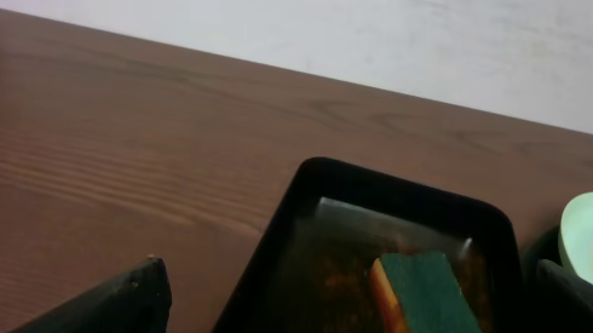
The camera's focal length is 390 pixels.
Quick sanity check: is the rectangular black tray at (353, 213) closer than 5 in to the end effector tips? no
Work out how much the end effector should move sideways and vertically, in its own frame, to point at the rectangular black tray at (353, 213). right by 0.2 in, down by 5.6 in
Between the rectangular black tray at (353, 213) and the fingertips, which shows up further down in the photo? the fingertips
